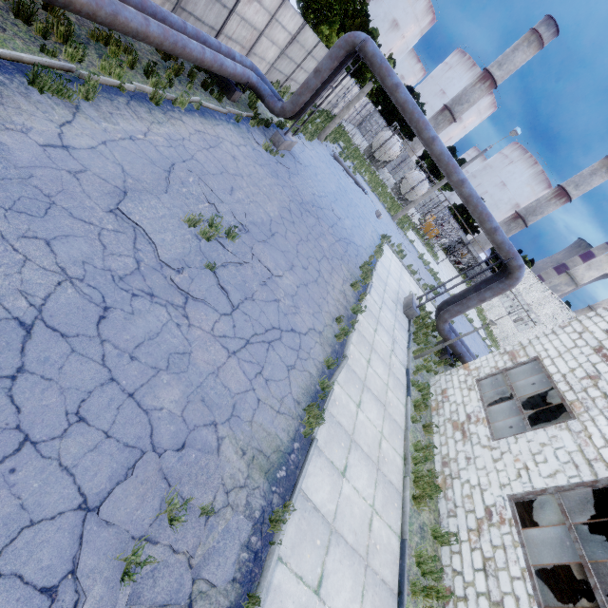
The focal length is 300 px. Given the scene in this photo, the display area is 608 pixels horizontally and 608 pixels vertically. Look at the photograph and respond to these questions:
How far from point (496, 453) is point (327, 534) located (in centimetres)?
585

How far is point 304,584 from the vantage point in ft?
14.6

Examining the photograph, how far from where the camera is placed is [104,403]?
3.82 metres

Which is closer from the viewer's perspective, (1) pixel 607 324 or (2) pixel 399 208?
(1) pixel 607 324

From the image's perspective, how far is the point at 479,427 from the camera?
31.0 feet

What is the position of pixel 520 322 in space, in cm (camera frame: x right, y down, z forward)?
(2590, 222, 3644)

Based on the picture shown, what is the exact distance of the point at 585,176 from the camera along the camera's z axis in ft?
254

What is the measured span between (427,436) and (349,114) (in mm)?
42139

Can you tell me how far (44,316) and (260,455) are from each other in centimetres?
370

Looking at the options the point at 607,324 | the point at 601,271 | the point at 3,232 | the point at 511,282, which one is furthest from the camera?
the point at 601,271

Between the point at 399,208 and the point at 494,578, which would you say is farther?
the point at 399,208

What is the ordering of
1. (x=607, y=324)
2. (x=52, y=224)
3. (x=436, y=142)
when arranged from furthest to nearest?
(x=436, y=142), (x=607, y=324), (x=52, y=224)

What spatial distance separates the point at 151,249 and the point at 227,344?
2253 millimetres

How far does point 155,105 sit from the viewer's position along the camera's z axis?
326 inches

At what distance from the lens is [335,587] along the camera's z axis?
4848 mm

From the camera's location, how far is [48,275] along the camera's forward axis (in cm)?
412

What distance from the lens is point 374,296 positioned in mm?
13250

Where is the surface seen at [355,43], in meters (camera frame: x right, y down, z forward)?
(1.94, -9.79, 11.41)

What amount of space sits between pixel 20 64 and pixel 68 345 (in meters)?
5.72

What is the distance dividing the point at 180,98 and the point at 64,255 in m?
7.27

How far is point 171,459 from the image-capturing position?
4012 mm

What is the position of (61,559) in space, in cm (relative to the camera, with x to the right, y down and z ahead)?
(-232, 244, 291)

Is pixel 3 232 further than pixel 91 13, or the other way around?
pixel 91 13
